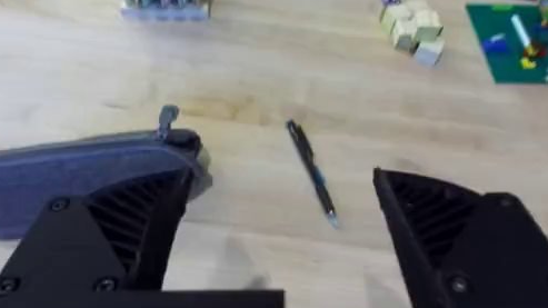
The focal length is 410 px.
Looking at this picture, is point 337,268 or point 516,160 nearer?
point 337,268

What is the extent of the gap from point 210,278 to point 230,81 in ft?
0.844

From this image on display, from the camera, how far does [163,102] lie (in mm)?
524

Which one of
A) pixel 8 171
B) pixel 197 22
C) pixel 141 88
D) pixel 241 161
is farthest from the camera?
pixel 197 22

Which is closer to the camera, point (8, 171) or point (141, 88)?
point (8, 171)

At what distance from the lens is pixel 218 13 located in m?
0.607

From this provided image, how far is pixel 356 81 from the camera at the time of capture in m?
0.555

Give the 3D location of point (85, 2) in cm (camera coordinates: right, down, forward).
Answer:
(-28.5, -22.8, 60.8)

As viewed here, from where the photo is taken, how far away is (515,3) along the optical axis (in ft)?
2.101

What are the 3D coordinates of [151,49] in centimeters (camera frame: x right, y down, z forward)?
(-17.2, -14.7, 56.8)

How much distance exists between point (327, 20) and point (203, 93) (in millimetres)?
226

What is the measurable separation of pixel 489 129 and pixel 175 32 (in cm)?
45.2

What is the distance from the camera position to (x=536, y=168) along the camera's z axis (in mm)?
500

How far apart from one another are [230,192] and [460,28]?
0.437 m

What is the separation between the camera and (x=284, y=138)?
19.94 inches

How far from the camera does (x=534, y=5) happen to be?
0.644 meters

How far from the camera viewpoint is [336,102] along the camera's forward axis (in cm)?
53.6

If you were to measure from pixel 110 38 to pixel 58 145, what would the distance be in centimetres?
24.8

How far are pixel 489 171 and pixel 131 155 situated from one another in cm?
41.4

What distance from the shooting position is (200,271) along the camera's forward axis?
16.72 inches

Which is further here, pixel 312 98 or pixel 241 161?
pixel 312 98

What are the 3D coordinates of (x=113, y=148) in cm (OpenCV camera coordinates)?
(-15.1, -0.5, 38.6)

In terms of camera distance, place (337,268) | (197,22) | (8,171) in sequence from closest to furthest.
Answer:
1. (8,171)
2. (337,268)
3. (197,22)
